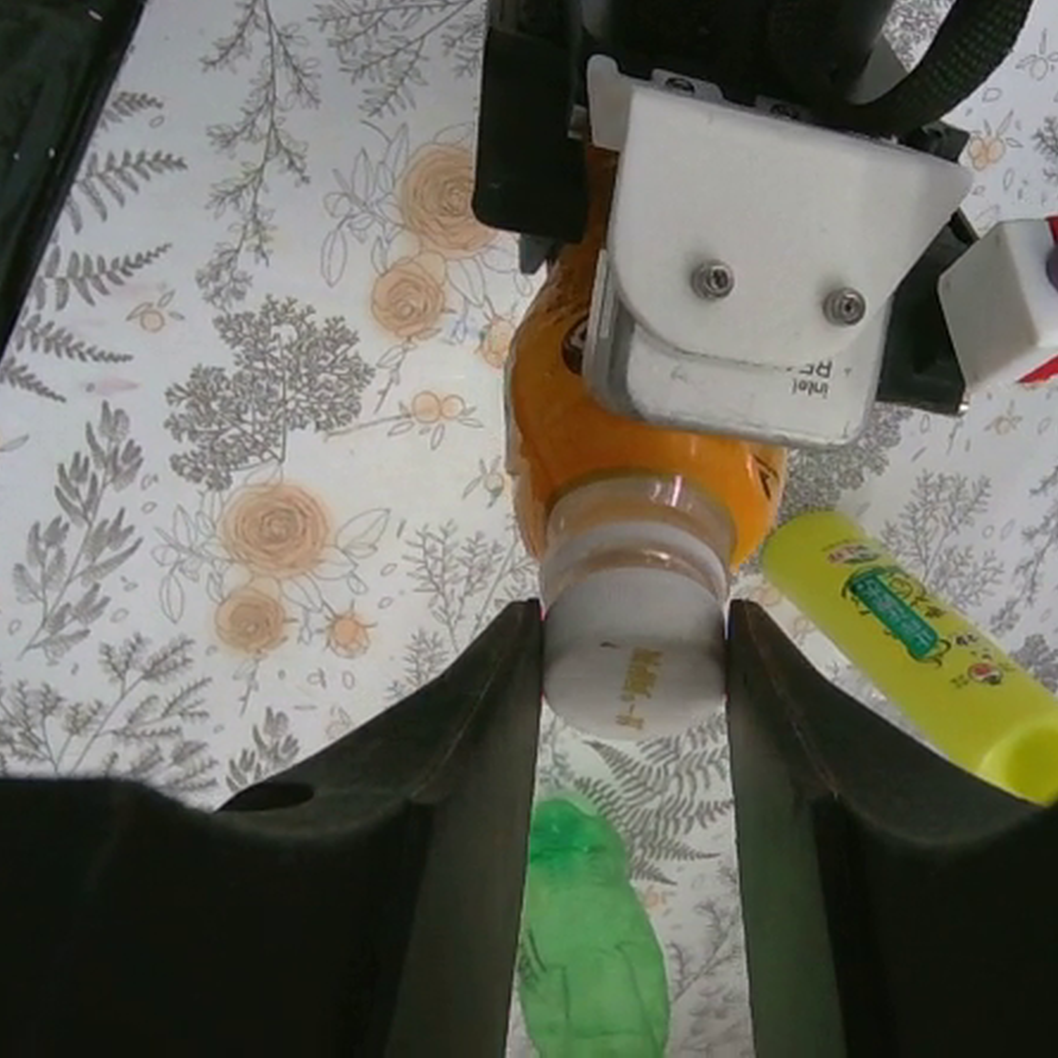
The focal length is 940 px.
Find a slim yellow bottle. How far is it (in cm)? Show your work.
Position in the image: (959, 688)
Opposite edges: (896, 706), (968, 623)
Size in pixels = √((968 − 896)² + (706 − 623)²) = 110 px
Physical size ≈ 4.0 cm
Distance = focal length × physical size ÷ size in pixels = 940 × 4.0 ÷ 110 = 34.2 cm
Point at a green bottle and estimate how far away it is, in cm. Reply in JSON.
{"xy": [593, 997], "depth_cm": 36.0}
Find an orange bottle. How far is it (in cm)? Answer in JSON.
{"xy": [640, 512], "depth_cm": 14.9}
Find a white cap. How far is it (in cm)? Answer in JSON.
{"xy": [631, 631], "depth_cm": 13.6}
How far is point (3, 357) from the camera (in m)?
0.327
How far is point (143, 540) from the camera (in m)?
0.359
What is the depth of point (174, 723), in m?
0.388
